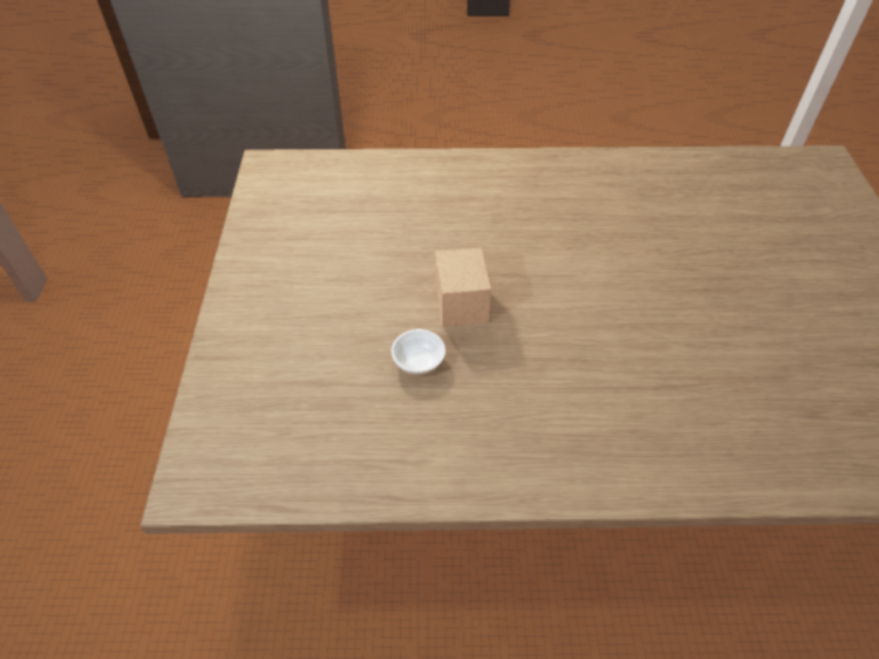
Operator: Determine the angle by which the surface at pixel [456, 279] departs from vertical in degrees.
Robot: 90
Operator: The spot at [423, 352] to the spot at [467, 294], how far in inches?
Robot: 5
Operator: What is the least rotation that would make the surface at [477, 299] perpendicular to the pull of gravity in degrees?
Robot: 90
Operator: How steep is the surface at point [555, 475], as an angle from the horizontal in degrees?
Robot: 0
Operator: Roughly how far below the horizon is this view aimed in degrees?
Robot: 50
